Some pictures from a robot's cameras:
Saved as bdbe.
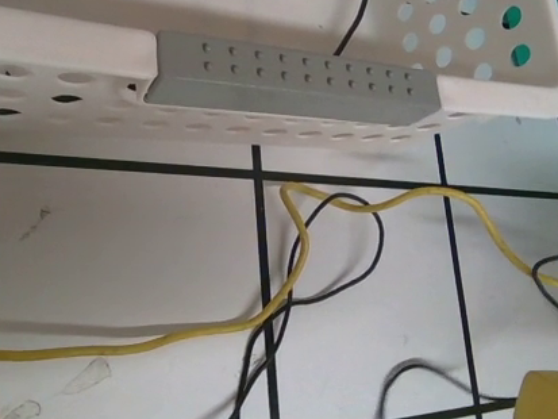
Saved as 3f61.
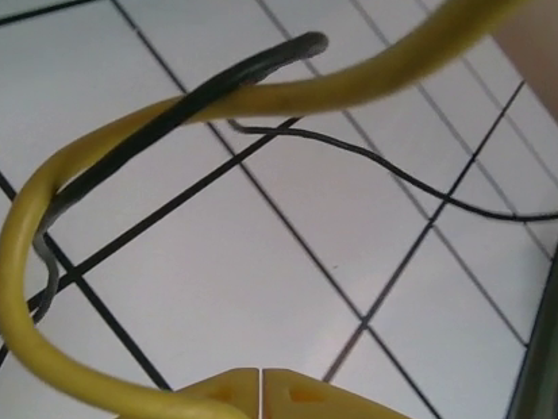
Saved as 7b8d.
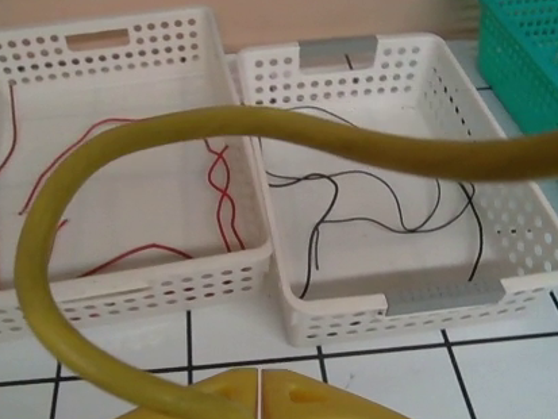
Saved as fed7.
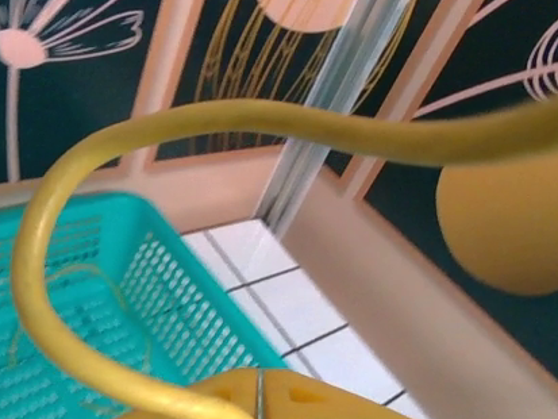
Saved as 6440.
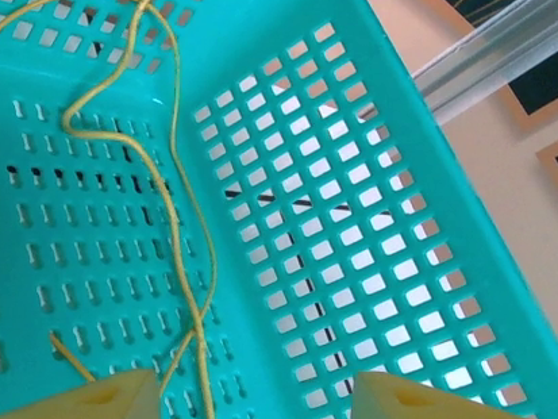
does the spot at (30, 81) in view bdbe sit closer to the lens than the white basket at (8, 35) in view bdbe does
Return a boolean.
false
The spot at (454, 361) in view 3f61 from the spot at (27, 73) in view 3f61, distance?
around 251 mm
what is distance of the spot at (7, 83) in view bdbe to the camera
around 126 mm
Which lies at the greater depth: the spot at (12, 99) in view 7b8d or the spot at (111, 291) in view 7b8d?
the spot at (12, 99) in view 7b8d
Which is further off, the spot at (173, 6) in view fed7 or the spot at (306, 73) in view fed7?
the spot at (306, 73) in view fed7
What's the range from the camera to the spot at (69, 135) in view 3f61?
around 205 mm
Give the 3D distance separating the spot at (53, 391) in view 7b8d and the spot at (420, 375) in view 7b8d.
around 273 mm
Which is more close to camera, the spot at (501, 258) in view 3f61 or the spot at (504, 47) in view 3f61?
the spot at (501, 258) in view 3f61
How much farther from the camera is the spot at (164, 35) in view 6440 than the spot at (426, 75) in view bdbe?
91 mm
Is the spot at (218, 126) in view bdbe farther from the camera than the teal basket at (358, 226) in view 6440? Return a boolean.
false
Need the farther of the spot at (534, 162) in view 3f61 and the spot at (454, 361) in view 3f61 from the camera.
the spot at (534, 162) in view 3f61
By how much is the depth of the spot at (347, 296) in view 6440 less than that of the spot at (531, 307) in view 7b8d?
189 mm
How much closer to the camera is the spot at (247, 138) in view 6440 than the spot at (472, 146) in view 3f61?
151 mm
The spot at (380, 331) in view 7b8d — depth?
around 409 mm
